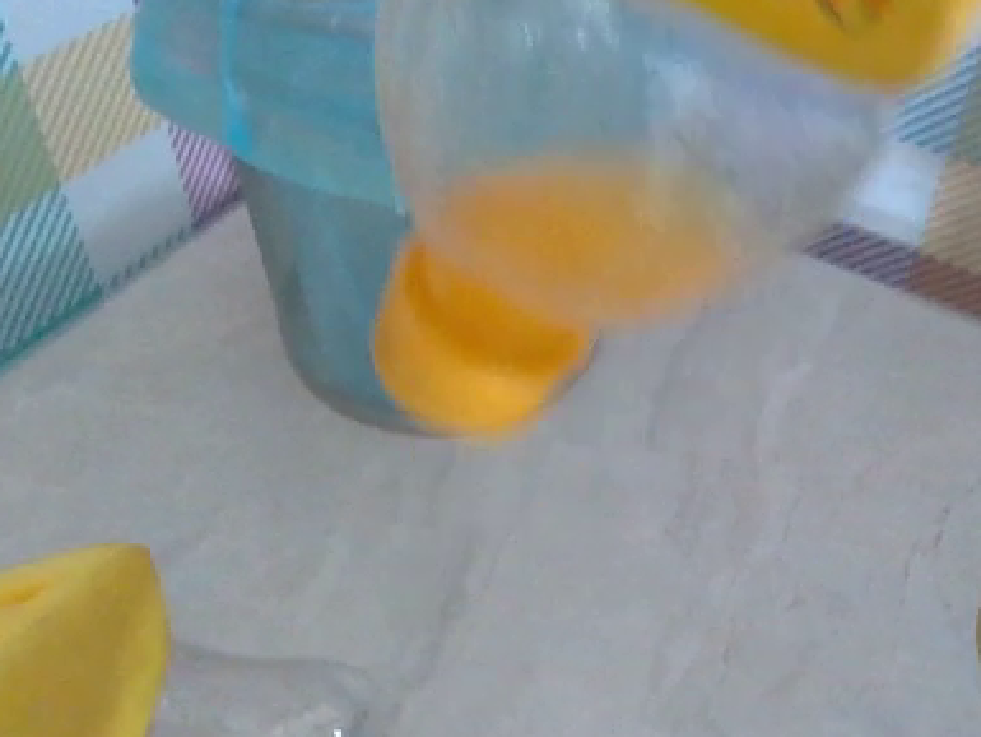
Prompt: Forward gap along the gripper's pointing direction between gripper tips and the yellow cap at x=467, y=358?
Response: For the fingertips to be even with the yellow cap at x=467, y=358, the arm must advance 6 cm.

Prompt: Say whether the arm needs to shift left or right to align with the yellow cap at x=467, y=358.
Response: With respect to the fingers, the yellow cap at x=467, y=358 is located on the left.

